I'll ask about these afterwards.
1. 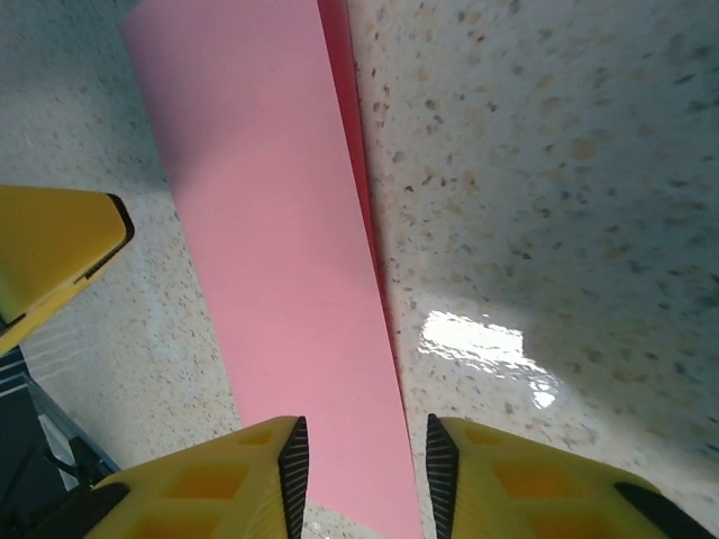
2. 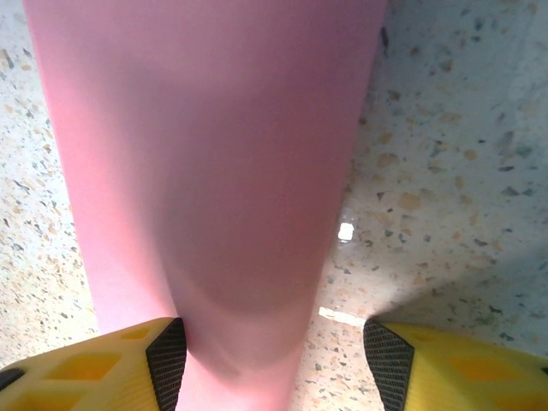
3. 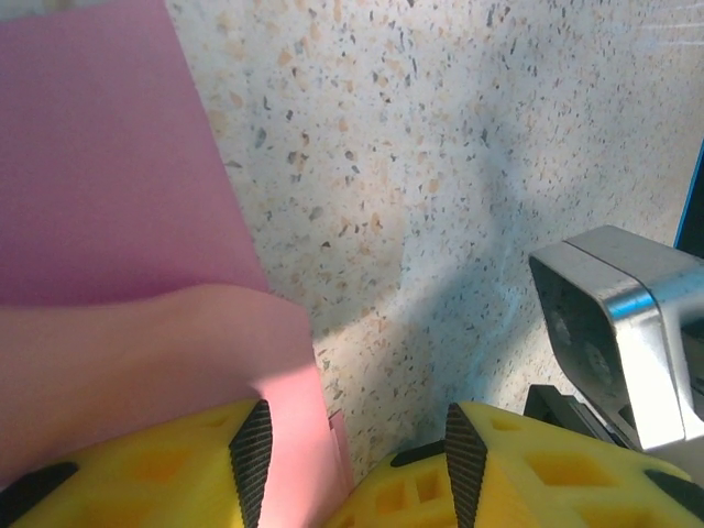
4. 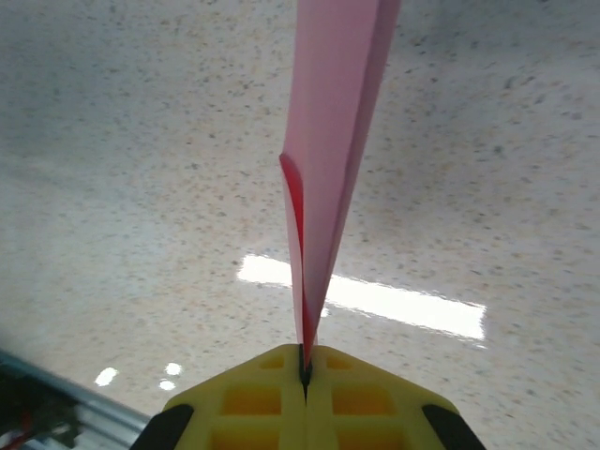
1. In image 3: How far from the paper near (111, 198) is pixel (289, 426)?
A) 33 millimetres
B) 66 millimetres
B)
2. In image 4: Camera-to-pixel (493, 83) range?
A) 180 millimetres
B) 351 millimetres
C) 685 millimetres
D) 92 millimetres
A)
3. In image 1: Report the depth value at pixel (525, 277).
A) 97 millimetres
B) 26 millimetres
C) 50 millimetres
A)
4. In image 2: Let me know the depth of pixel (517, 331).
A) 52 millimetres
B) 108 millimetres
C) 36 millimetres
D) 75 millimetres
D)
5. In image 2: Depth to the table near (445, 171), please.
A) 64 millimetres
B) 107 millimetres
A)
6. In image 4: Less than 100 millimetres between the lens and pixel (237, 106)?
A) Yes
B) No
B)
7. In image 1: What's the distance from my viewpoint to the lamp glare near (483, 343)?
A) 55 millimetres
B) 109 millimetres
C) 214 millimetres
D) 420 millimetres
B)
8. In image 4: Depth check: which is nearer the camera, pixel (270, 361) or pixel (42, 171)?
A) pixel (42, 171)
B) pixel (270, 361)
B)
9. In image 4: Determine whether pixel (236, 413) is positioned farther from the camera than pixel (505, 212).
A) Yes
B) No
B)
